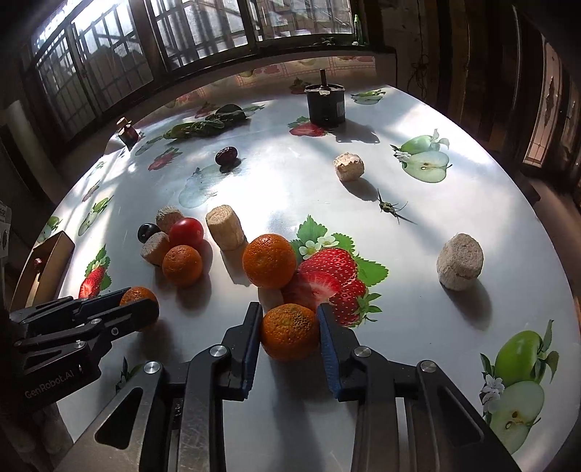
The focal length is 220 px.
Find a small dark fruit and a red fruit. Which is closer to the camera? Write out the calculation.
Small dark fruit: at (148, 230), depth: about 18.9 cm
Red fruit: at (333, 261), depth: about 15.8 cm
Comparison: 15.8 < 18.9
Answer: red fruit
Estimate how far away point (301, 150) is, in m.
0.26
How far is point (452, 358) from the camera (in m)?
0.10
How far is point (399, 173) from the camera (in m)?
0.21
